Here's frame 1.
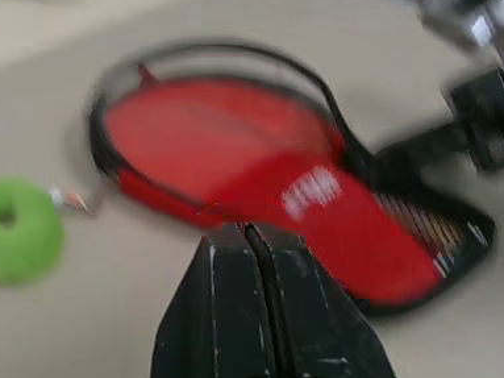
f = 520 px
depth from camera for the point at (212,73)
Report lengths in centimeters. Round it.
around 45cm
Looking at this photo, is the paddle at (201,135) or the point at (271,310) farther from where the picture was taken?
the paddle at (201,135)
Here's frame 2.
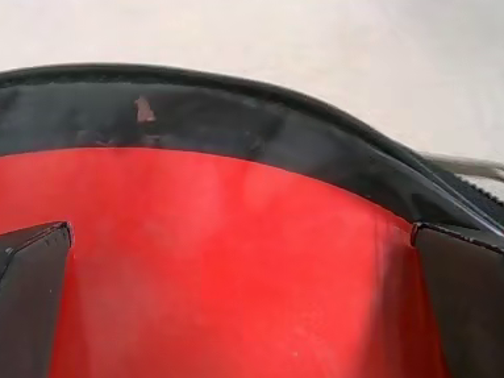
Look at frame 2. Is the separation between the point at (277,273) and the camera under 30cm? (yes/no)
yes
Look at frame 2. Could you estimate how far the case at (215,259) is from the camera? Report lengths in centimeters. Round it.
around 11cm
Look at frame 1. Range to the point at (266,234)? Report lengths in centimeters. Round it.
around 9cm
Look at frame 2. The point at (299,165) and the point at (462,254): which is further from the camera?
the point at (299,165)
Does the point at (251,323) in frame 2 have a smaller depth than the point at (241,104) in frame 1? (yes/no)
yes
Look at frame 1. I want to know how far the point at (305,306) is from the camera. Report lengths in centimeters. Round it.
around 7cm
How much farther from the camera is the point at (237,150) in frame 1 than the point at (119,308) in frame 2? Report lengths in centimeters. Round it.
25cm
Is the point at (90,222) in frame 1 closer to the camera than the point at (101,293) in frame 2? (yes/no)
no
